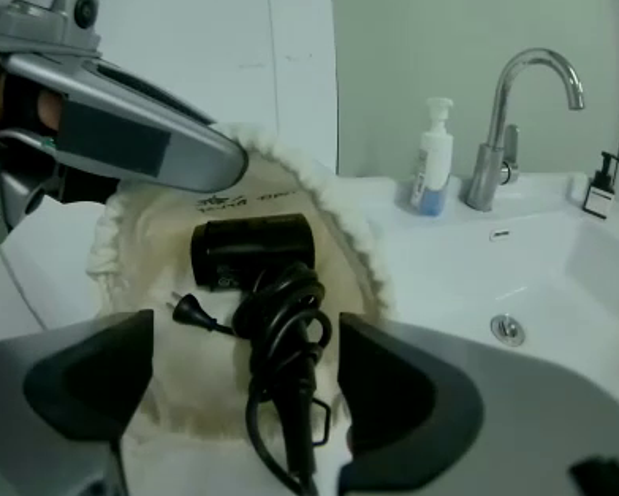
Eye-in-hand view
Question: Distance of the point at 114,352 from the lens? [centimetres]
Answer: 5.5 centimetres

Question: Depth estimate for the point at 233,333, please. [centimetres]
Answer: 19.1 centimetres

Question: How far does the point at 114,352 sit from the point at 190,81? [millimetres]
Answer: 399 millimetres

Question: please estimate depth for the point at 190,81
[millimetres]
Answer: 288 millimetres

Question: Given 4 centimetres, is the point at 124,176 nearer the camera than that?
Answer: nope

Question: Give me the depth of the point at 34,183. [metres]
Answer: 0.064 metres

